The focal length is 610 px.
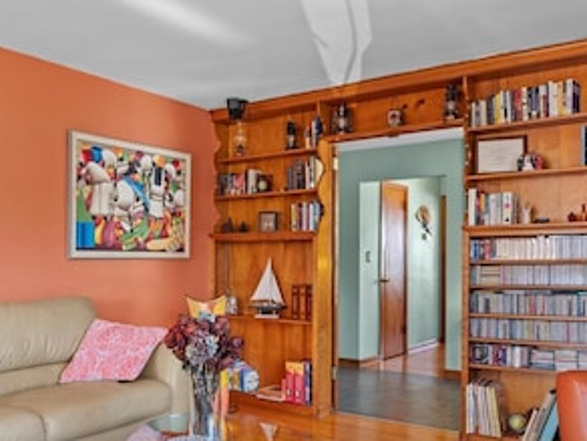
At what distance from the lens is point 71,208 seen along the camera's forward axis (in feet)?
13.1

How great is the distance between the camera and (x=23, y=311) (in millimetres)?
3413

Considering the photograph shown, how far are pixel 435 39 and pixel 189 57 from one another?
1462mm

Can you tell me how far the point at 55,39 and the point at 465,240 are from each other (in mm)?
2699

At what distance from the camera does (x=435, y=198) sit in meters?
7.82

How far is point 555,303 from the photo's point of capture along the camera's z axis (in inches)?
140

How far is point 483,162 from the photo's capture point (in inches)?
152

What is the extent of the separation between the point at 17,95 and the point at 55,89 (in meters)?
0.28

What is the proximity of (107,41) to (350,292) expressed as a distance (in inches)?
154

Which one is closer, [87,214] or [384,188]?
[87,214]

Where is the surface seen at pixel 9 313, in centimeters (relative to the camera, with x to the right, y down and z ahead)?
(-157, 52, 335)

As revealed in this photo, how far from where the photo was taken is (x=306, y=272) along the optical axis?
4729mm

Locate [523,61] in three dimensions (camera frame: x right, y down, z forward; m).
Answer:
(1.35, -0.92, 3.67)

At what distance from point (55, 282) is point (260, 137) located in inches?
79.3

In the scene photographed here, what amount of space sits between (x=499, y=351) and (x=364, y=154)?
3402 mm

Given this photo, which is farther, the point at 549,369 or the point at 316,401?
the point at 316,401

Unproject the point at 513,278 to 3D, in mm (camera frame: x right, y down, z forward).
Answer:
(1342, 363, 3722)

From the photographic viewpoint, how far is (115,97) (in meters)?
4.34

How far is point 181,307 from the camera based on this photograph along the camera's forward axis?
4802mm

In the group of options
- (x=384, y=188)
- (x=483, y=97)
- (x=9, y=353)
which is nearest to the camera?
(x=9, y=353)

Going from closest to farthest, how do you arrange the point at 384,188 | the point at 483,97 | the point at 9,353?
the point at 9,353
the point at 483,97
the point at 384,188

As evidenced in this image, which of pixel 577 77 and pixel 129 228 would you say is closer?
pixel 577 77

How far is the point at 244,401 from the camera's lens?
4775 millimetres
